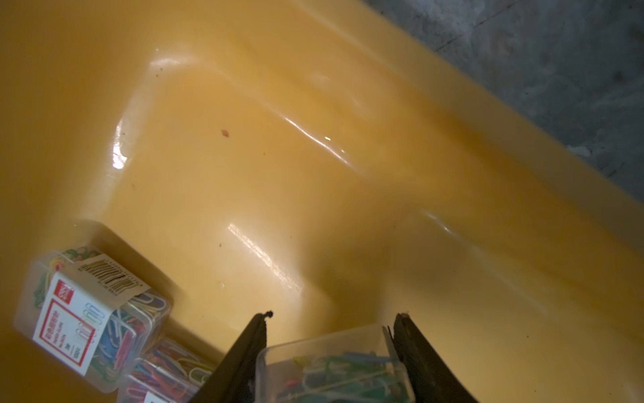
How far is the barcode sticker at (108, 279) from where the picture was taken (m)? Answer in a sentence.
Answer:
The camera is 0.124 meters from the barcode sticker at (108, 279).
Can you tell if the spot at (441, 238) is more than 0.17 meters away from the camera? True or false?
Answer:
false
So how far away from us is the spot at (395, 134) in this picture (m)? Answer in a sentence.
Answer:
The spot at (395, 134) sits about 0.113 meters away.
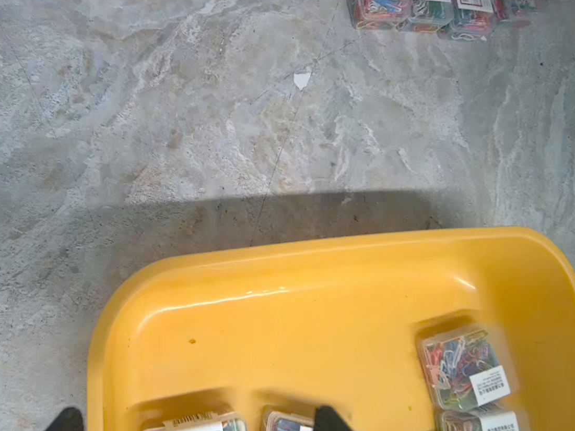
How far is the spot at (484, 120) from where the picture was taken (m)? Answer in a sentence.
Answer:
The camera is 0.440 meters from the spot at (484, 120).
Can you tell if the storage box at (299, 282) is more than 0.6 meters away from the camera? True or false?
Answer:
false
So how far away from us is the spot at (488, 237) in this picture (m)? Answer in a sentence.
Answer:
The spot at (488, 237) sits about 0.292 meters away.
